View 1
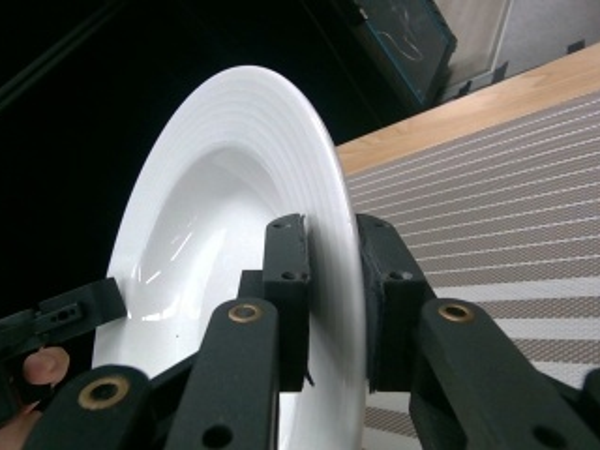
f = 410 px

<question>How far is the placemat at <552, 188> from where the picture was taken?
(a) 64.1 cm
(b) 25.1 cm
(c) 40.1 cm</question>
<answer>b</answer>
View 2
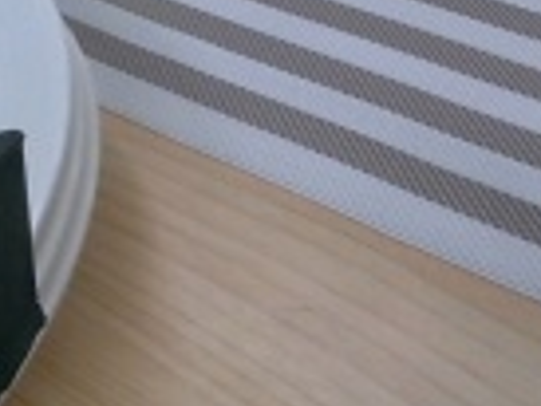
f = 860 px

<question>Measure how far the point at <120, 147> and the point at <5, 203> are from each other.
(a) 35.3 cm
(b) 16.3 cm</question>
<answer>b</answer>
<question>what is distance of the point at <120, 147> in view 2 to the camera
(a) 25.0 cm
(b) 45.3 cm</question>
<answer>a</answer>
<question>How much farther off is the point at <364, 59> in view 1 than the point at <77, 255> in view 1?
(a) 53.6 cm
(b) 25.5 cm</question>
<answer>b</answer>
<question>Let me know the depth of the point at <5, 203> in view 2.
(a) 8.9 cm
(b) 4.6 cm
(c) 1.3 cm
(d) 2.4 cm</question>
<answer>a</answer>
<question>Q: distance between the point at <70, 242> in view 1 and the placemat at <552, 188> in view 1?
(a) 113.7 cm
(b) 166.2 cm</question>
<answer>a</answer>
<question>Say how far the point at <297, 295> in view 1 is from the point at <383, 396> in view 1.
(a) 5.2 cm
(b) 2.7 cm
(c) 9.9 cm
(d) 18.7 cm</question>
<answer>d</answer>
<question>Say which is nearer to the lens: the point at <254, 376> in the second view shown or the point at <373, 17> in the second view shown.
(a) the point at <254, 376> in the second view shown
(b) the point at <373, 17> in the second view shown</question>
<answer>a</answer>
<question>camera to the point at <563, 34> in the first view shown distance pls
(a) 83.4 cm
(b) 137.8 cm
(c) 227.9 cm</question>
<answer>b</answer>
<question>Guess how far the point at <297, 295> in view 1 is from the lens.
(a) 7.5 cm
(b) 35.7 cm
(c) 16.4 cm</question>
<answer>a</answer>
